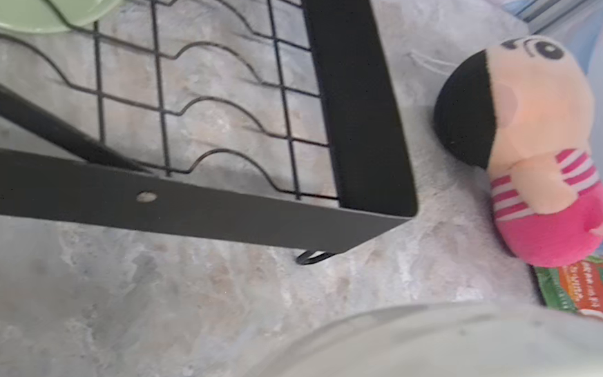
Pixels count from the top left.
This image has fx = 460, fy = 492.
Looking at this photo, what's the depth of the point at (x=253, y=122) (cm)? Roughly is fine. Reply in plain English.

Relative to the camera, the point at (x=253, y=122) sits at a depth of 33 centimeters.

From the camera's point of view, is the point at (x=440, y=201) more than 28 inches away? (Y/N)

N.

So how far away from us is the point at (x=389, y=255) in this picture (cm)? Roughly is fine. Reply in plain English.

The z-distance from the camera to the point at (x=389, y=255) is 38 centimeters.

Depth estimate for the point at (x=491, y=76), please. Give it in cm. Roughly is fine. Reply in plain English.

The depth of the point at (x=491, y=76) is 42 centimeters.

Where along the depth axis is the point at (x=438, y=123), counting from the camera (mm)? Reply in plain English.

From where the picture was taken, the point at (x=438, y=123) is about 473 millimeters away.

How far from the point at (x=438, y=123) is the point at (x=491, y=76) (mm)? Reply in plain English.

A string stretched from the point at (x=491, y=76) to the point at (x=438, y=123) would measure 59 millimeters.

